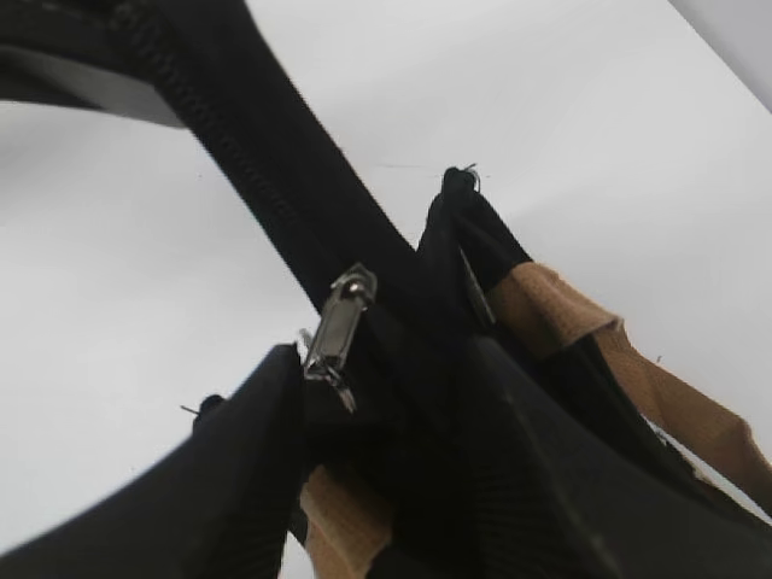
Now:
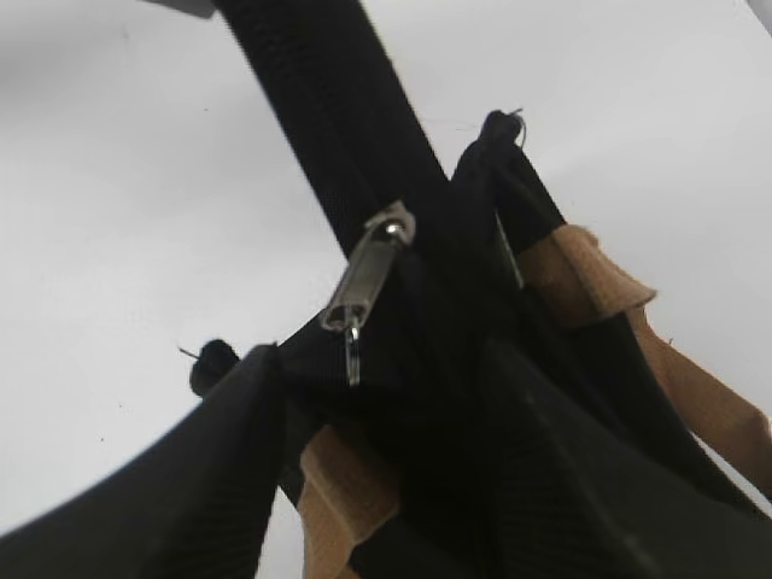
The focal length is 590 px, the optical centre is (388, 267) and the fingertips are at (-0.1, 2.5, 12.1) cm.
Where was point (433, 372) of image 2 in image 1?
[411, 405]
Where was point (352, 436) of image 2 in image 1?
[343, 469]
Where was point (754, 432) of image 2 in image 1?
[739, 440]
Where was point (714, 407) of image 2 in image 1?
[701, 419]
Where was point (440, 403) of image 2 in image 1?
[420, 434]
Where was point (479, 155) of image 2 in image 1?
[440, 207]
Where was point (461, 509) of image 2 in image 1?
[450, 531]
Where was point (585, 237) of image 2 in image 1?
[542, 272]
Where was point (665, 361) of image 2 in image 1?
[652, 379]
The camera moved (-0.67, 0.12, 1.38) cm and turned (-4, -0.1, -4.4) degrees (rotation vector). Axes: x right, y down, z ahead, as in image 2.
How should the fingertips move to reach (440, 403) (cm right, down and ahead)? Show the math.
In image 1: (420, 434)
Lens distortion: small
Without the rotation = (420, 434) rotated by (4, 0.1, 4.4) degrees = (409, 392)
Shift in x = 409 - 440 = -31 px
Pixels from centre = 409 - 388 = 21 px
Depth = (focal length * move right - pixels from centre * move ahead) / shift = (590 * (-0.67) - 21 * 1.38) / (-31) = (-395.3 - 28.98) / (-31) = -424.28 / (-31) = 13.7 cm
Right of the camera = (x - centre x) * depth / focal length = (440 - 388) * 13.7 / 590 = 1.2 cm
Down from the camera = (y - centre y) * depth / focal length = (403 - 267) * 13.7 / 590 = 3.2 cm
From the fingertips = (right, down, depth) - fingertips = (1.2, 3.2, 13.7) - (-0.1, 2.5, 12.1) = (1.3, 0.7, 1.6) cm
Would closing now pinch that exact spot? maybe
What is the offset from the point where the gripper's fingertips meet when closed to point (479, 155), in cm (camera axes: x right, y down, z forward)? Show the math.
In image 1: (440, 207)
Lens distortion: small
Without the rotation = (440, 207) rotated by (4, 0.1, 4.4) degrees = (448, 169)
Shift in x = 448 - 479 = -31 px
Pixels from centre = 448 - 388 = 60 px
Depth = (focal length * move right - pixels from centre * move ahead) / shift = (590 * (-0.67) - 60 * 1.38) / (-31) = (-395.3 - 82.8) / (-31) = -478.1 / (-31) = 15.4 cm
Right of the camera = (x - centre x) * depth / focal length = (479 - 388) * 15.4 / 590 = 2.4 cm
Down from the camera = (y - centre y) * depth / focal length = (155 - 267) * 15.4 / 590 = -2.9 cm
From the fingertips = (right, down, depth) - fingertips = (2.4, -2.9, 15.4) - (-0.1, 2.5, 12.1) = (2.5, -5.4, 3.3) cm
Would closing now pinch that exact spot? no
